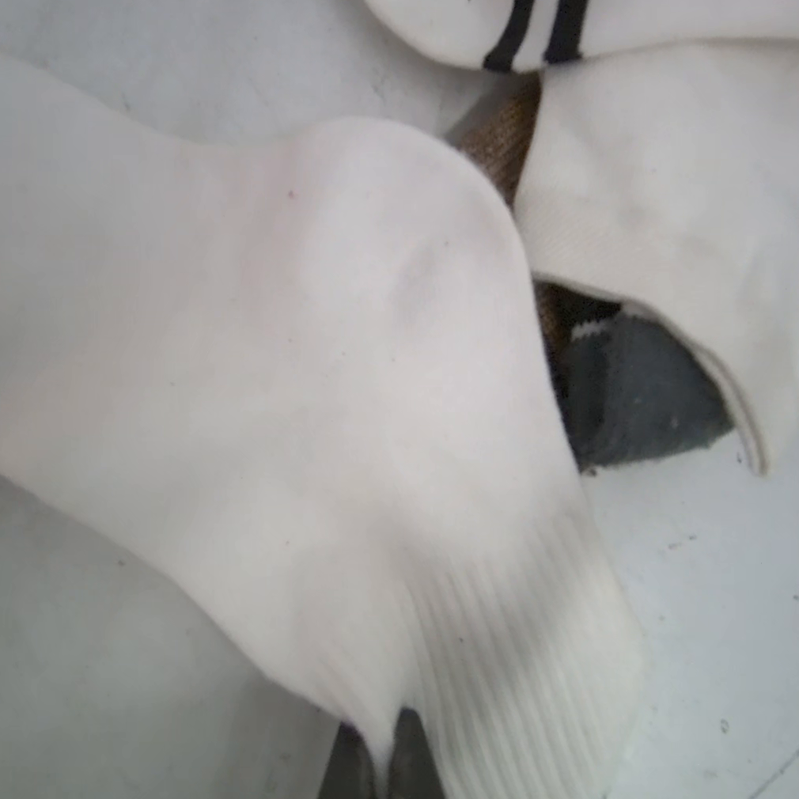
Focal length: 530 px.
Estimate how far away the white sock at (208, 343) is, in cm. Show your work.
Real size: about 9.5 cm
Edge pixels: (87, 524), (359, 119)
Apparent size = sqrt((359 - 87)^2 + (524 - 119)^2) = 488 px
Depth = focal length * real size / apparent size = 530 * 9.5 / 488 = 10.3 cm
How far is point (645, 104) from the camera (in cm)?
10.5
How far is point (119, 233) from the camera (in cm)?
10.7
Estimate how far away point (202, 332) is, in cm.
10.5
